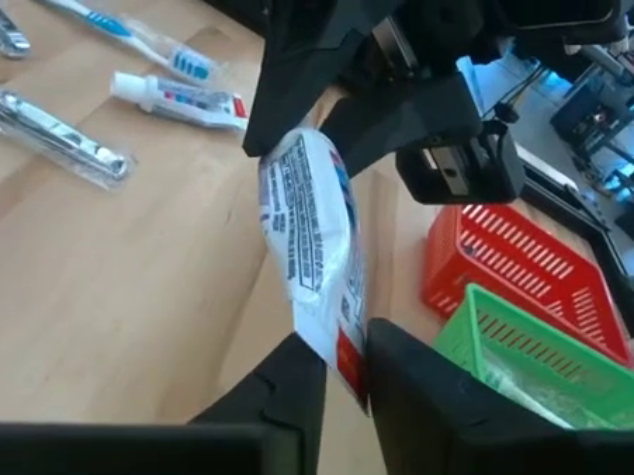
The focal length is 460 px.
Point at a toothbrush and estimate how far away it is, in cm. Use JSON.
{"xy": [189, 63], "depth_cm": 35.4}
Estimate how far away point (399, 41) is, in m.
0.17
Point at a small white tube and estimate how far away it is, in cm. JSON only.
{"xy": [169, 99], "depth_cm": 30.9}
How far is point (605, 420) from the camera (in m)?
0.30
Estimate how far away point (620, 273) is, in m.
0.52
